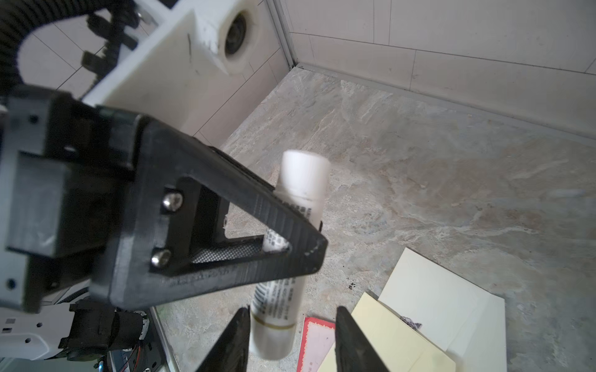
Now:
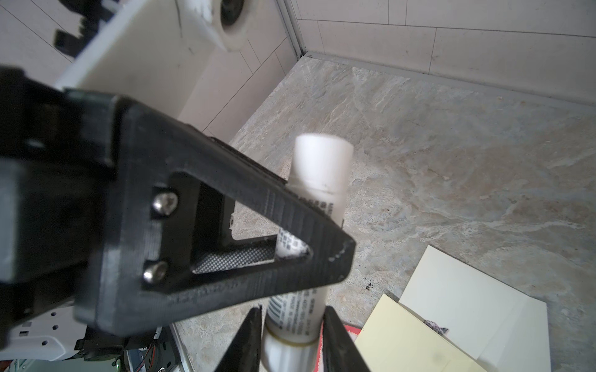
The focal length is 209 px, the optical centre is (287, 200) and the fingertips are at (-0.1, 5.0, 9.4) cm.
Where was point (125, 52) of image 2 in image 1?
[144, 76]
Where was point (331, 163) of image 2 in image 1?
[311, 175]
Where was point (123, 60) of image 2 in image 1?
[142, 82]
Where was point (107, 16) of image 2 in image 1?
[129, 42]
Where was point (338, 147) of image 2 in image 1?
[317, 163]
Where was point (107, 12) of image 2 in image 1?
[131, 37]
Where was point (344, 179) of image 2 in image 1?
[321, 188]
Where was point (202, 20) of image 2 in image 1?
[209, 51]
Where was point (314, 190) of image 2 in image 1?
[296, 197]
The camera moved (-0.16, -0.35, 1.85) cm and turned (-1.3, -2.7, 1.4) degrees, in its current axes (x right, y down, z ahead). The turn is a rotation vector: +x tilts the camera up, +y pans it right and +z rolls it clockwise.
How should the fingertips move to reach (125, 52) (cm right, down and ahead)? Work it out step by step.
Same point in image 1: (144, 76)
Lens distortion: small
Corrected for the turn = (144, 76) rotated by (1.3, 2.7, -1.4) degrees = (153, 77)
Disparity in x = 153 - 125 = 28 px
Pixels from centre = 153 - 287 = -134 px
Depth = (focal length * move right - pixels from centre * move ahead) / disparity = (209 * (-0.16) - (-134) * 1.85) / 28 = (-33.44 - (-247.9)) / 28 = 214.46 / 28 = 7.7 cm
Right of the camera ≈ -5.9 cm
Down from the camera ≈ -5.1 cm
From the fingertips = (right, down, depth) - fingertips = (-5.9, -5.1, 7.7) - (-0.1, 5.0, 9.4) = (-5.8, -10.1, -1.7) cm
Between the fingers? no
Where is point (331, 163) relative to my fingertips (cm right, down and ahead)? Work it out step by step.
Same point in image 1: (311, 175)
Lens distortion: small
Corrected for the turn = (311, 175) rotated by (1.3, 2.7, -1.4) degrees = (320, 169)
Disparity in x = 320 - 331 = -11 px
Pixels from centre = 320 - 287 = 33 px
Depth = (focal length * move right - pixels from centre * move ahead) / disparity = (209 * (-0.16) - 33 * 1.85) / (-11) = (-33.44 - 61.05) / (-11) = -94.49 / (-11) = 8.6 cm
Right of the camera = (x - centre x) * depth / focal length = (331 - 287) * 8.6 / 209 = 1.8 cm
Down from the camera = (y - centre y) * depth / focal length = (163 - 200) * 8.6 / 209 = -1.5 cm
From the fingertips = (right, down, depth) - fingertips = (1.8, -1.5, 8.6) - (-0.1, 5.0, 9.4) = (1.9, -6.5, -0.8) cm
Between the fingers? no
